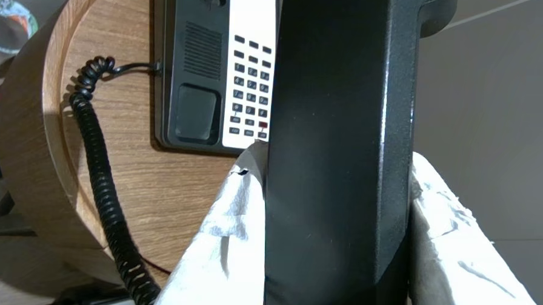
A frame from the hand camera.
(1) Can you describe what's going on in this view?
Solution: A phone handset is held up close to the camera between two fingers wrapped in white material. Behind it, the rest of the phone sits on a wooden surface with a curved edge, and a coiled cord hangs over to one side.
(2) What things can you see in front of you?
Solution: I can see a desk phone base, its handset, a coiled cord, a round-edged wooden table and my white-covered gripper fingers.
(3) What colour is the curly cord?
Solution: The curly cord is black.
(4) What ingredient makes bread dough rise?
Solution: Yeast.
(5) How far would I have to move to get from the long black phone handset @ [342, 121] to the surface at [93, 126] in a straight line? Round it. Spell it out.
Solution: Twenty-eight centimetres
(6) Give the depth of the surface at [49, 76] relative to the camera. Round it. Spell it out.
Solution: Thirty-four centimetres
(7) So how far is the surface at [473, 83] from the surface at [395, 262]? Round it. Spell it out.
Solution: Ninety-one centimetres
